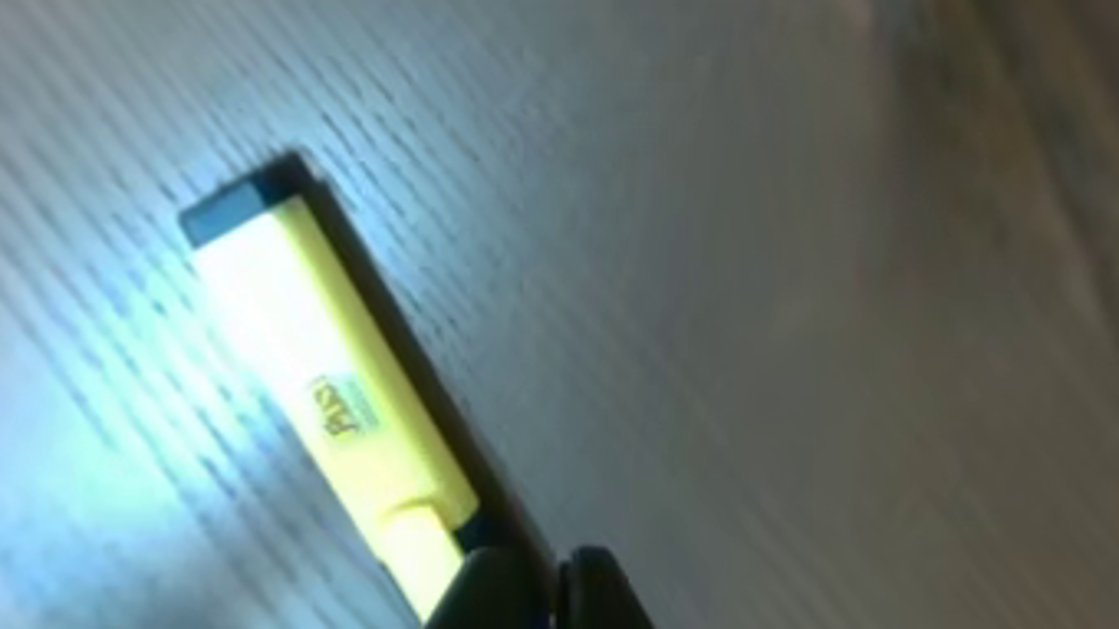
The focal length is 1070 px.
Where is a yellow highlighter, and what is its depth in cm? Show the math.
Location: (301, 324)
Endpoints: (292, 420), (400, 364)
Size in the image = √((400 - 292)² + (420 - 364)²) = 122 px
Real size ≈ 2.5 cm
Depth = focal length × real size / size in the image = 1070 × 2.5 / 122 = 21.9 cm
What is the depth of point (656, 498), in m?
0.226
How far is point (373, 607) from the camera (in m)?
0.240
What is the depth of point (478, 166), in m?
0.214
